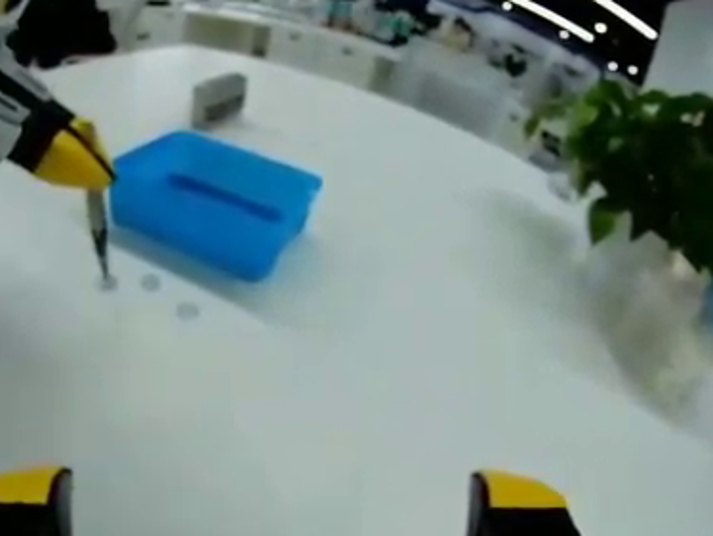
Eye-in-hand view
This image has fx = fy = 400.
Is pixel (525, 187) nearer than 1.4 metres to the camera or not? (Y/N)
Y
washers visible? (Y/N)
Y
